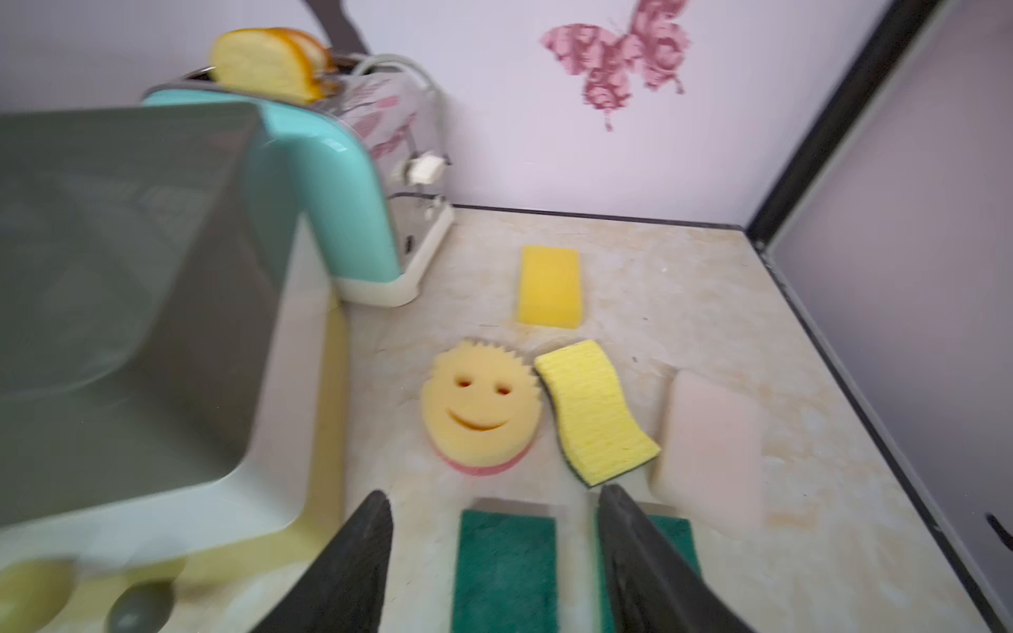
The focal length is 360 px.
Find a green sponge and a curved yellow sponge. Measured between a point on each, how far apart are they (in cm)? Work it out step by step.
Green sponge: pixel (504, 587), depth ≈ 22.9 cm
Curved yellow sponge: pixel (603, 440), depth ≈ 29.6 cm
Gap across the image ≈ 10.6 cm
Depth gap = 29.6 − 22.9 = 6.7 cm
Distance = √(gap across the image² + depth gap²) = √(10.6² + 6.7²) = 12.5 cm
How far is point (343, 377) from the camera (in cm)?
33.3
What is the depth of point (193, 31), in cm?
45.9
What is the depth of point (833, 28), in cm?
40.3
